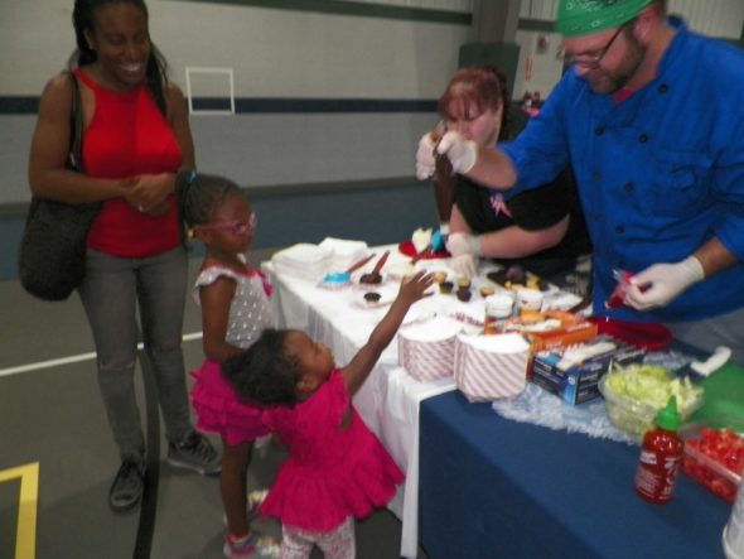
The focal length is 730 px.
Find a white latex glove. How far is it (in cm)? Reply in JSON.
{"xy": [662, 283], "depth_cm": 167.3}
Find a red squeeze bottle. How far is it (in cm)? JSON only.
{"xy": [661, 457], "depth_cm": 131.8}
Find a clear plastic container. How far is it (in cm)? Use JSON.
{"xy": [637, 411], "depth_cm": 148.0}
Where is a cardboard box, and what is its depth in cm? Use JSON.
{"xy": [580, 367], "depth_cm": 161.9}
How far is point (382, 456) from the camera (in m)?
1.836
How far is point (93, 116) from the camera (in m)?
1.985
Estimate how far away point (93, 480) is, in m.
2.535
